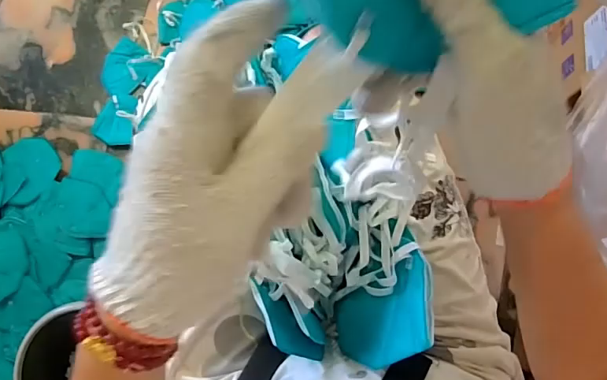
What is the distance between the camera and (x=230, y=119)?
207mm

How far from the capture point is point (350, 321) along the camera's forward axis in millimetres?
412

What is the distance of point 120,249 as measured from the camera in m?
0.199

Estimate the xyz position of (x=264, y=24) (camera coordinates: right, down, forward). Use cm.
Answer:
(-1.5, -7.1, 19.9)

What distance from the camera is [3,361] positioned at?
75.1 centimetres

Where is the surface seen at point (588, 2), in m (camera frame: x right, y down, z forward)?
(0.586, -0.383, 0.803)

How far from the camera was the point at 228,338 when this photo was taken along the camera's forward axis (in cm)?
42.2

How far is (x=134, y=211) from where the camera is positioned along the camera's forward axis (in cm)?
19.3

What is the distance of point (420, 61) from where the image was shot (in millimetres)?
222

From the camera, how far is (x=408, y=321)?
0.351 m

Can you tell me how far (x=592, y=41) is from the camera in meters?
0.741
